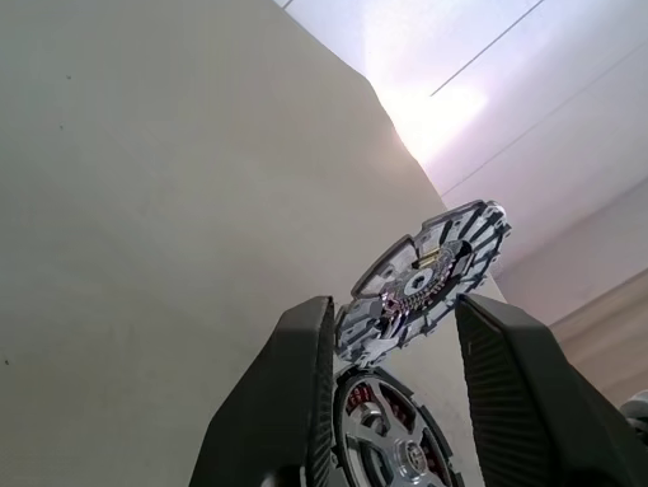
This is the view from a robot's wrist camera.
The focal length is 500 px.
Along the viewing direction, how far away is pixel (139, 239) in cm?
20.6 cm
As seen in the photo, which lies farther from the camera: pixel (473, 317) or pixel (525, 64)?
Pixel (525, 64)
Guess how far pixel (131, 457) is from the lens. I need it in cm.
14.7 cm
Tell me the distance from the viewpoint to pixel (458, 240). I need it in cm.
20.0 cm
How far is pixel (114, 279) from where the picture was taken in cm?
18.4 cm
